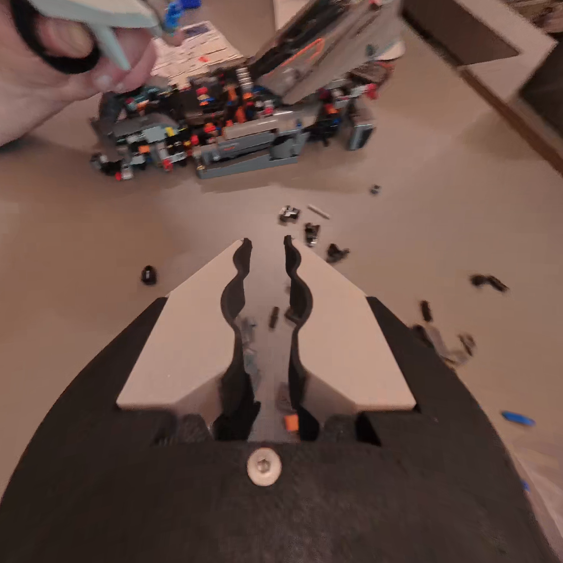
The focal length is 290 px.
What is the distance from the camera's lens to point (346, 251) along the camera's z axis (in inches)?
9.69

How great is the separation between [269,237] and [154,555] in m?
0.23

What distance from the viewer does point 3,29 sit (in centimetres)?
15.6

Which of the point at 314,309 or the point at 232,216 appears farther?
the point at 232,216

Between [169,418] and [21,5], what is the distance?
0.716 feet

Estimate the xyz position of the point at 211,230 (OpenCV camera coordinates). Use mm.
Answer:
(-64, -48, 256)

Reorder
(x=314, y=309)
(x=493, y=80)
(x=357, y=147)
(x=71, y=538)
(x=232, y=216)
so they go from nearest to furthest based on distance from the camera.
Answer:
(x=71, y=538)
(x=314, y=309)
(x=232, y=216)
(x=357, y=147)
(x=493, y=80)

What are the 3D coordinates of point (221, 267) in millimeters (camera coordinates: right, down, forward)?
(-23, -6, 107)

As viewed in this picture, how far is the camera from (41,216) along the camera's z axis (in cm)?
25.3

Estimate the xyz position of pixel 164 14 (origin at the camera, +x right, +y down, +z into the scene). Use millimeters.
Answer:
(-51, -117, 116)

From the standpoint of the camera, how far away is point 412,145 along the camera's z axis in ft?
1.02

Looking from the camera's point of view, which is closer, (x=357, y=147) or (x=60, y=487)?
(x=60, y=487)

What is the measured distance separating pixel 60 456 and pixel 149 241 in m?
0.22

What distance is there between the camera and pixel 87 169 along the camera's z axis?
10.96 inches

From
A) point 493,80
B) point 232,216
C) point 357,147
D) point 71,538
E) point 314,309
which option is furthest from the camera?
point 493,80

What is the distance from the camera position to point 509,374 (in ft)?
0.71

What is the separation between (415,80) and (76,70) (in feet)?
1.24

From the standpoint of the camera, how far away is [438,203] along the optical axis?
28.0 cm

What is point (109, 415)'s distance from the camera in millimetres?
60

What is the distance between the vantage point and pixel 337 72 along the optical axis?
0.745 ft

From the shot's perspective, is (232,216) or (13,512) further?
(232,216)

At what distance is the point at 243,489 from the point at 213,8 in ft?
2.00

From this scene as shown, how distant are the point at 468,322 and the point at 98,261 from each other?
0.30 meters
